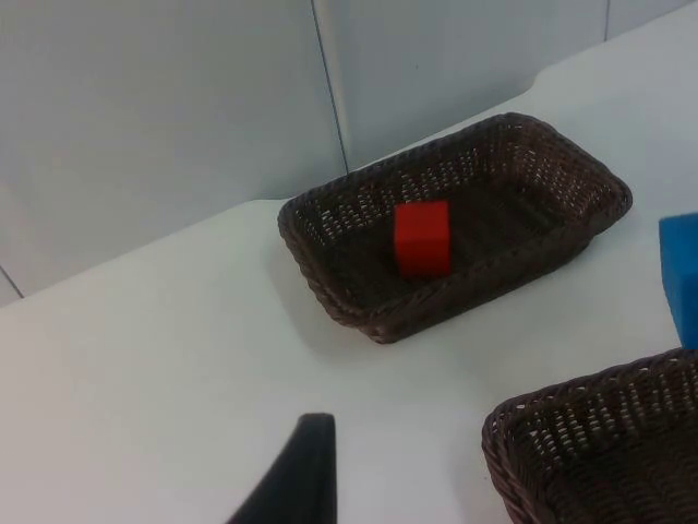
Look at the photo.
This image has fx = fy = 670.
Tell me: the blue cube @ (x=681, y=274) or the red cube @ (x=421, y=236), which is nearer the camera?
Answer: the blue cube
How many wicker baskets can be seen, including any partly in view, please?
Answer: Two baskets.
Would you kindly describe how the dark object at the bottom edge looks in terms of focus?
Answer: The dark object at the bottom edge looks blurry and out of focus.
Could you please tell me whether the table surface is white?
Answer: Yes, it is.
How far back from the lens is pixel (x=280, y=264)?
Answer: 27.8 inches
